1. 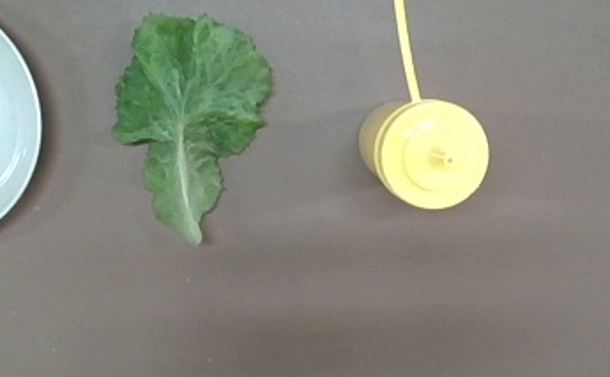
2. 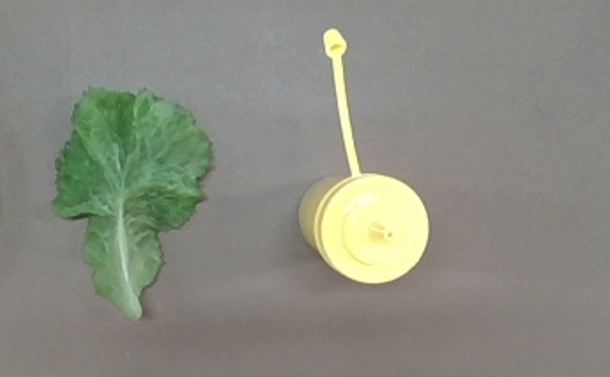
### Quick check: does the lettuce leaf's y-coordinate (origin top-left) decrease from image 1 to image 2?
no

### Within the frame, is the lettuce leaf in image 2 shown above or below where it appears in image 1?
below

